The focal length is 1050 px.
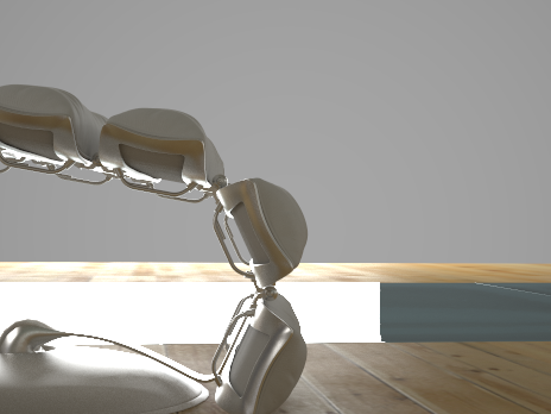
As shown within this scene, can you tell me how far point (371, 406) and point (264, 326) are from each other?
10.1 inches

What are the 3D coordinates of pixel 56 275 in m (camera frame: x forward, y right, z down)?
(5.22, -1.08, 0.34)

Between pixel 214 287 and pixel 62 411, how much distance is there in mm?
2973

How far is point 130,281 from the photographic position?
4694 mm

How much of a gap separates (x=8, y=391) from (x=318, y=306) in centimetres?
201

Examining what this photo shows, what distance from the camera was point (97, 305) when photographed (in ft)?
10.7

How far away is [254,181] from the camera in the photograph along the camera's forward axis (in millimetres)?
1245

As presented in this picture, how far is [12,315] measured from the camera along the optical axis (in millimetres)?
2848

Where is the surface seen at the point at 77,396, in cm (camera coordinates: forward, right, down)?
(132, -25, 24)

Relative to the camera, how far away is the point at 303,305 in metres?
3.31

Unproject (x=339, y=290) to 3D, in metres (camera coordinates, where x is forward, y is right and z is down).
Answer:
(4.07, 0.25, 0.32)

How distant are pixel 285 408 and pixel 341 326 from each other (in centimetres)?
119

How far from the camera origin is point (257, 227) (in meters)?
1.25

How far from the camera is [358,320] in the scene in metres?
2.76

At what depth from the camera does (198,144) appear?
124 cm

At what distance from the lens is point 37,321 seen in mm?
1505

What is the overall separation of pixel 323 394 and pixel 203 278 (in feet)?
11.3
